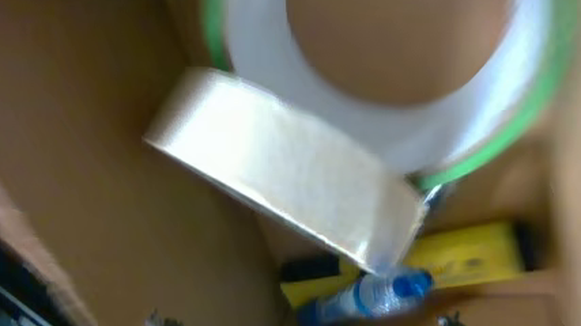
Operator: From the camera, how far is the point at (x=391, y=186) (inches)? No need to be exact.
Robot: 5 inches.
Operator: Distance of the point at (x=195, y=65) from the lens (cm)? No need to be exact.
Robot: 19 centimetres.
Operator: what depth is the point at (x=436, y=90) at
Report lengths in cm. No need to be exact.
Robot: 16 centimetres.
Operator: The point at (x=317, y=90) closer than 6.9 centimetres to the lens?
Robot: No.
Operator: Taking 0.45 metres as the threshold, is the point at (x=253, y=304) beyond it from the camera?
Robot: No.
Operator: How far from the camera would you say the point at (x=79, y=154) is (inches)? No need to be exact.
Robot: 5 inches.
